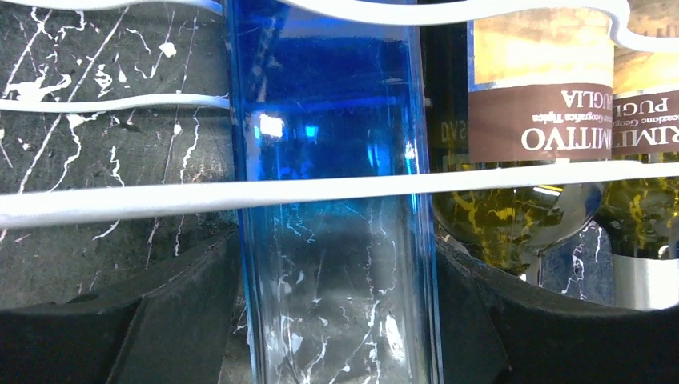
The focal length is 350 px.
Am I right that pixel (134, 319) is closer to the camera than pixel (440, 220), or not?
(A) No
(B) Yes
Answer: B
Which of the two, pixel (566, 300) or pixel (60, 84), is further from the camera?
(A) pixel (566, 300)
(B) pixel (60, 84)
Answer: B
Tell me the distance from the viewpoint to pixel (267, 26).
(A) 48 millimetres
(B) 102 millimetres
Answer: B
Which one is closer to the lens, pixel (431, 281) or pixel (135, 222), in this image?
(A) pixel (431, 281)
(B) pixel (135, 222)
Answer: A
